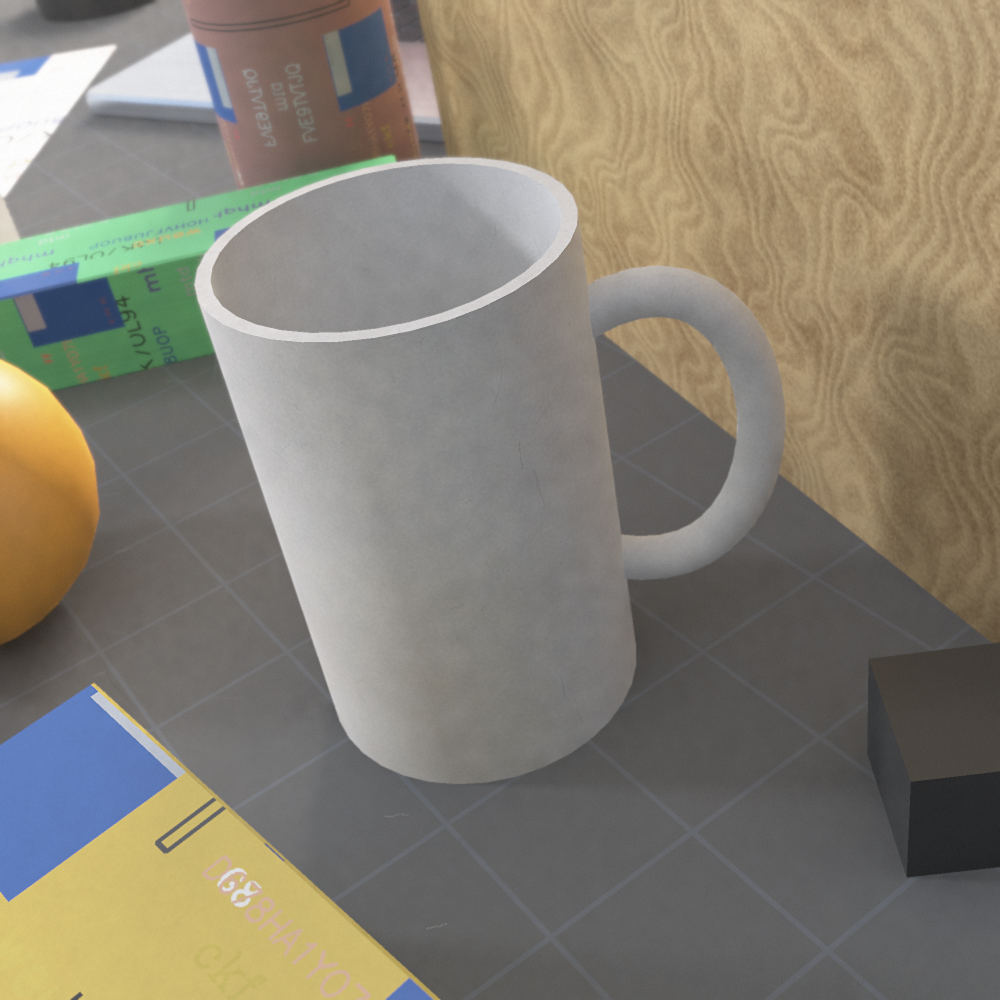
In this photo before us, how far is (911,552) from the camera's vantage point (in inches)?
12.12

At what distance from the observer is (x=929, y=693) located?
24.7 centimetres

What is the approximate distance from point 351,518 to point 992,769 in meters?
0.12

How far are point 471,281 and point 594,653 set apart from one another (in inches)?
3.32

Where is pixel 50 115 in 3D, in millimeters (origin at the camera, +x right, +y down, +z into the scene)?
(-235, -201, 689)

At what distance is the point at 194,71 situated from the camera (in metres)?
0.67

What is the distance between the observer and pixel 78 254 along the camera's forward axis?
0.45 metres

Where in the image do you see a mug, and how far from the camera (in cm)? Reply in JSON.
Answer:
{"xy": [462, 451], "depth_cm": 23.3}

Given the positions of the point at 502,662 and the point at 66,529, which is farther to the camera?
the point at 66,529

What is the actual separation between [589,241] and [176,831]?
259 mm

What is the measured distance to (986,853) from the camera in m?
0.24

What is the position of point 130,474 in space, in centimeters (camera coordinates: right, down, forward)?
(-11.3, -0.8, 40.3)

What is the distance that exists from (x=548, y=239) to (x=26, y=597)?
158 millimetres

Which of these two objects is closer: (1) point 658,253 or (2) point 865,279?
(2) point 865,279

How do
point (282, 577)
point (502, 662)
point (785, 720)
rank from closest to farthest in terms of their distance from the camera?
point (502, 662) → point (785, 720) → point (282, 577)

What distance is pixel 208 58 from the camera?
47.7cm

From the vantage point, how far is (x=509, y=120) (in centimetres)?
42.6

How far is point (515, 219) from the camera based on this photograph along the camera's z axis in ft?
0.88
